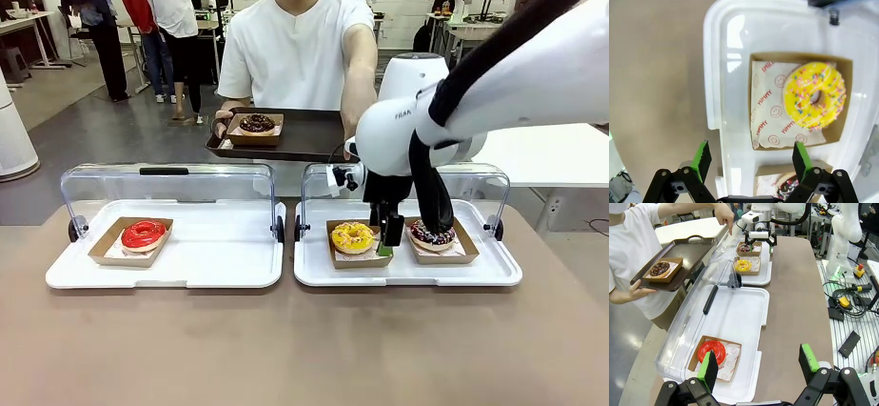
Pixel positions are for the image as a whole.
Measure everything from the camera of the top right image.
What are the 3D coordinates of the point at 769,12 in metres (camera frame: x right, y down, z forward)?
(0.031, -0.114, 0.163)

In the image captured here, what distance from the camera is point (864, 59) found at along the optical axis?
190 millimetres

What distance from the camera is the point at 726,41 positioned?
18.1 cm

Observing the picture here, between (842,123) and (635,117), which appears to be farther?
(635,117)

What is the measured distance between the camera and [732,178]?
0.858 ft

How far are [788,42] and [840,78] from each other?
0.277 ft

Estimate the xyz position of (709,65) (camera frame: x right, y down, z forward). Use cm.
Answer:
(-4.2, -4.8, 17.7)

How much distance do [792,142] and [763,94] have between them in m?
0.08

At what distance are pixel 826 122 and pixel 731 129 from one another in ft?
0.46

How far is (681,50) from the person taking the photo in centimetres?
19.6

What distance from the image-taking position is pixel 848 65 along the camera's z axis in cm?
16.9

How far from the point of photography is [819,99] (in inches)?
7.65

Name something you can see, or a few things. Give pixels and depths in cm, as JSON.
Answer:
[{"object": "yellow donut", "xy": [815, 96], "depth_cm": 19.8}]

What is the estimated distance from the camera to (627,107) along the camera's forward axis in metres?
0.23

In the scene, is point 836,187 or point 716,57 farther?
point 716,57

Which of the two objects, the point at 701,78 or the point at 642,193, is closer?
the point at 701,78

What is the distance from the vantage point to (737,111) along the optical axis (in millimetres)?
217

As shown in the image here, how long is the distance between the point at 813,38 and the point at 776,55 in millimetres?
67
